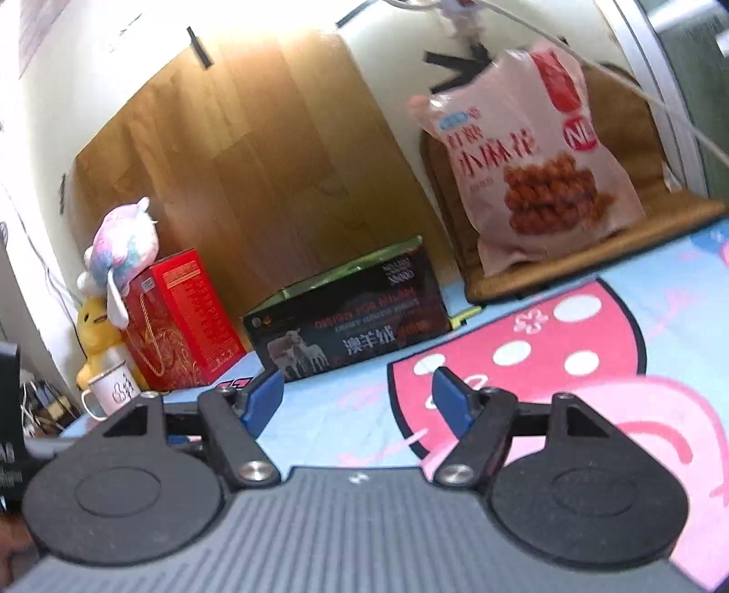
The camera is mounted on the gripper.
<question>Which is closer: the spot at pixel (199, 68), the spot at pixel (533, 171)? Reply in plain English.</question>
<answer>The spot at pixel (533, 171), it seems.</answer>
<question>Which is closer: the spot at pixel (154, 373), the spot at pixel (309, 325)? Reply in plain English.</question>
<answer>The spot at pixel (309, 325), it seems.</answer>
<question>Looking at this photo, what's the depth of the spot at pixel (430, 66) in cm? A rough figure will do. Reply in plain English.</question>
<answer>Somewhere near 35cm.</answer>
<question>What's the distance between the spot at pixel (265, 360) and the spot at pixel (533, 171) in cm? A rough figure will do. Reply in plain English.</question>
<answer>Somewhere around 33cm.</answer>
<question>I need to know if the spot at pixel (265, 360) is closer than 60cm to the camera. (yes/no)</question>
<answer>Yes</answer>
